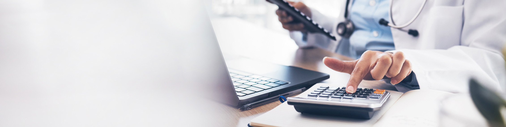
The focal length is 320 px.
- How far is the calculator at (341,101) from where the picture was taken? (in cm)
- roughly 45.5cm
